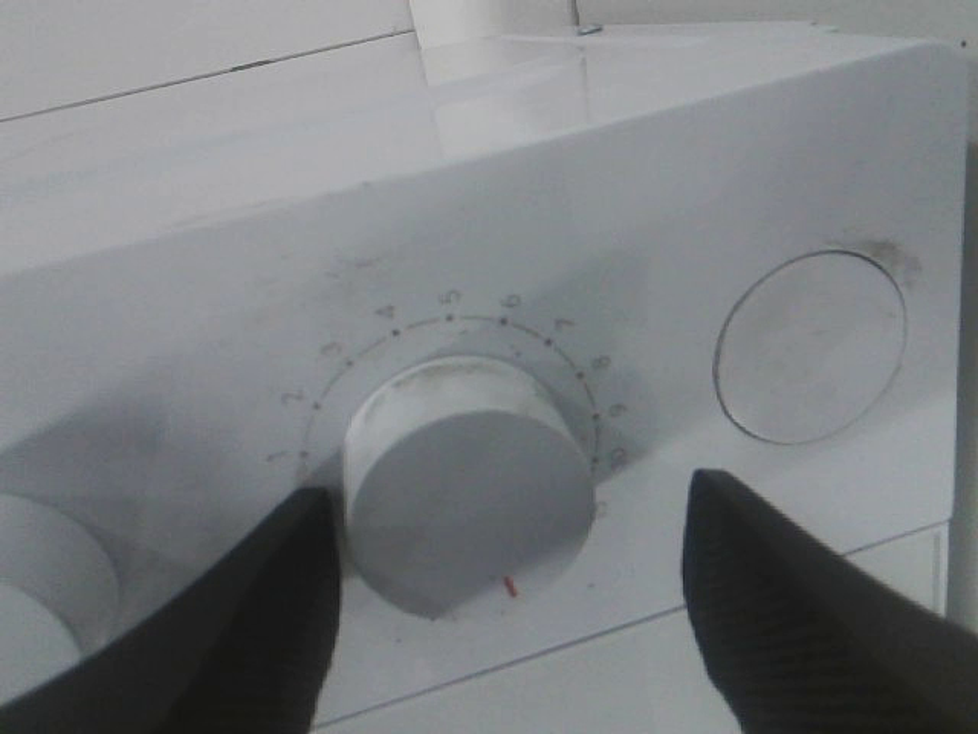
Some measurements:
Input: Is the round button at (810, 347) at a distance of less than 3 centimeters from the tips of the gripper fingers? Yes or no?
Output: no
